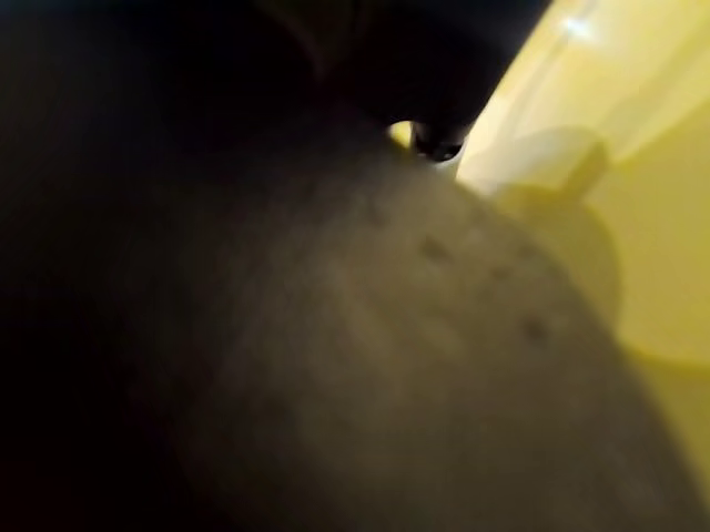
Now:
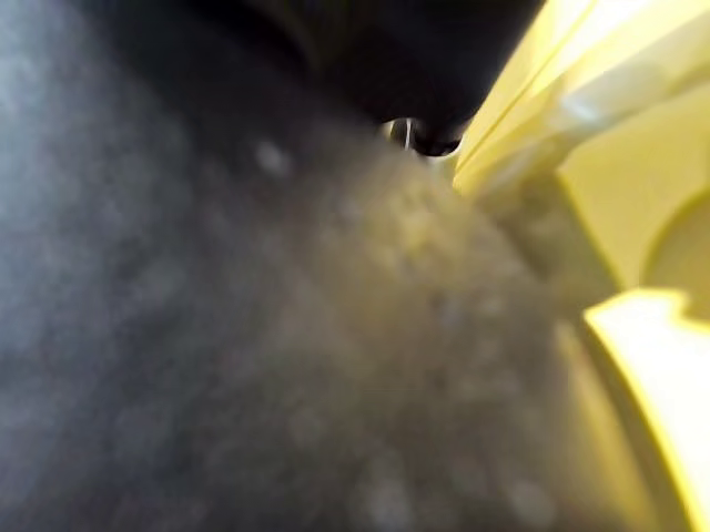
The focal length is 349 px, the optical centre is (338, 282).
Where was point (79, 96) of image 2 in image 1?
out of view
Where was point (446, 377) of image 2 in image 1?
moved
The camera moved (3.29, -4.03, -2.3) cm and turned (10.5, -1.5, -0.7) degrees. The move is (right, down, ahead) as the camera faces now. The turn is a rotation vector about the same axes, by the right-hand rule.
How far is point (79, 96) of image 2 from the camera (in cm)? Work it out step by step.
Same point in image 1: out of view, so can't triangulate
Depth by eye ≈ 4.0 cm
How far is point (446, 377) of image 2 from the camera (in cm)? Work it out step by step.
Same point in image 1: it moved, so can't triangulate
Depth by eye ≈ 6.5 cm
